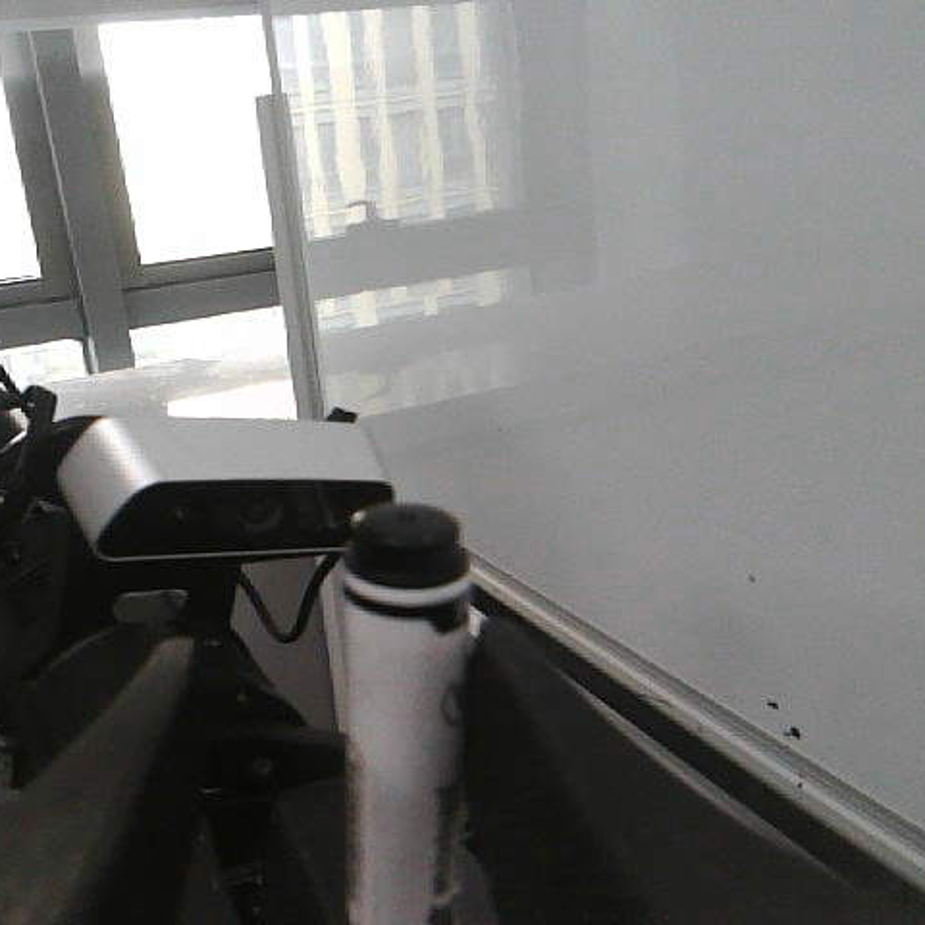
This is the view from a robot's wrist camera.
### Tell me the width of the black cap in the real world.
1.2 centimeters

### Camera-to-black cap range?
10.7 centimeters

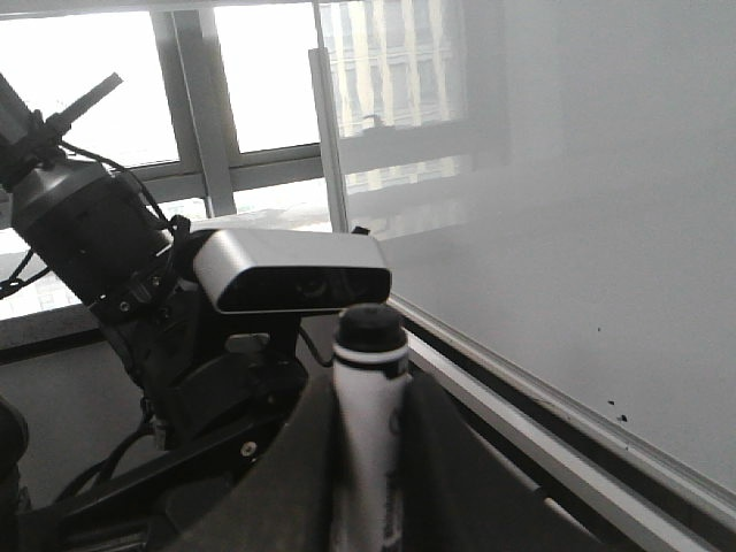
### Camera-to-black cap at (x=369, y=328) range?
10.7 centimeters

